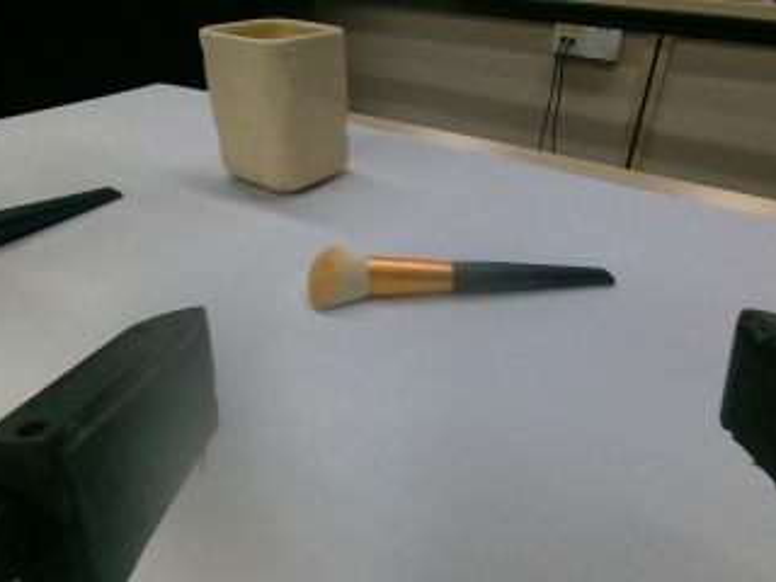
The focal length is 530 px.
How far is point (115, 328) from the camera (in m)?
0.261
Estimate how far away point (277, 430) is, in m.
0.212
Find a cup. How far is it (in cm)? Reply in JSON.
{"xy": [275, 103], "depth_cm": 35.5}
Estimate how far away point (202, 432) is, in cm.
8.2
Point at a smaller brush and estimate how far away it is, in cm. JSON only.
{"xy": [442, 277], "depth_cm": 28.7}
